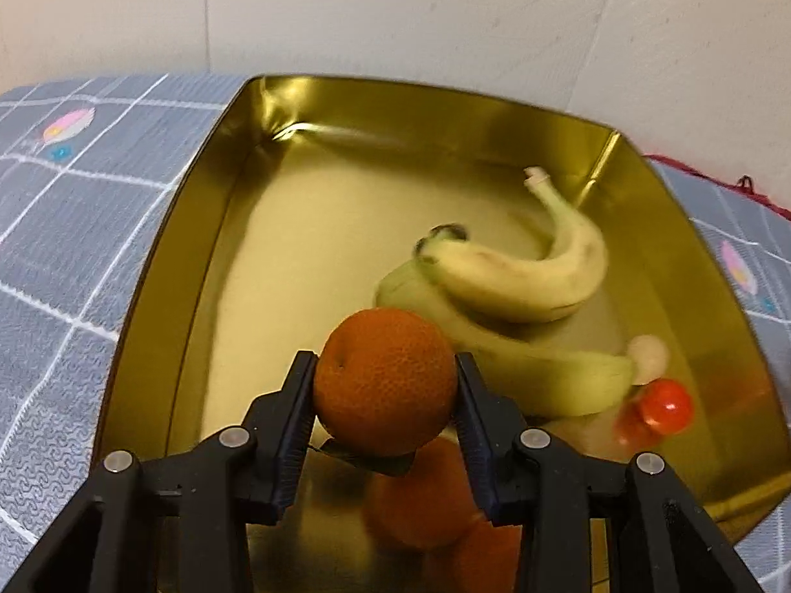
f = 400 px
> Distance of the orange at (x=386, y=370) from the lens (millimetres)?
About 94 millimetres from the camera.
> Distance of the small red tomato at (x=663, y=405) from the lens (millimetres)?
About 144 millimetres from the camera.
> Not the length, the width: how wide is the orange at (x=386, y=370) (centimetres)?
Looks like 3.7 centimetres.
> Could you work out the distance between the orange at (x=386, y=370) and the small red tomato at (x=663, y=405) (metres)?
Close to 0.147 metres.
